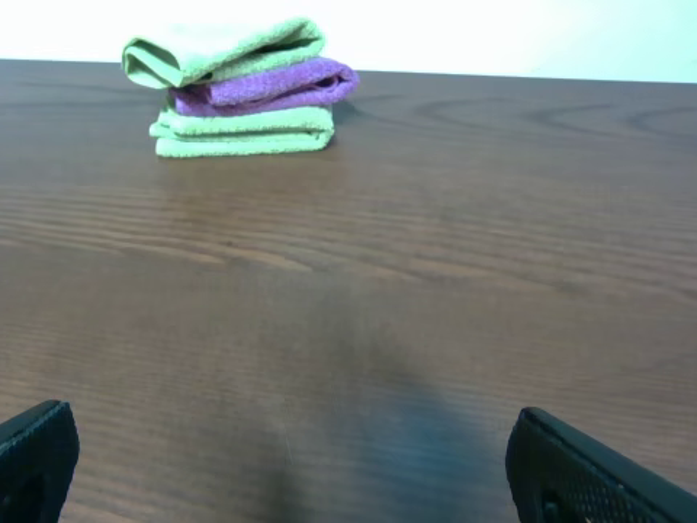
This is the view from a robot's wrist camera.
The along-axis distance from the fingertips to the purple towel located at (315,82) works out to 15.0 inches.
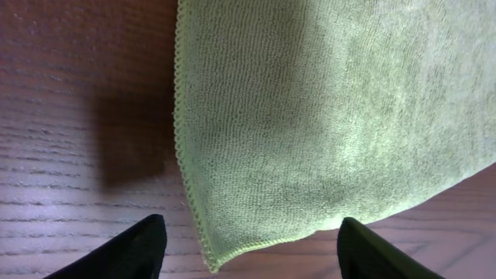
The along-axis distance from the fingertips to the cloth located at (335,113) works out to 2.8 inches.
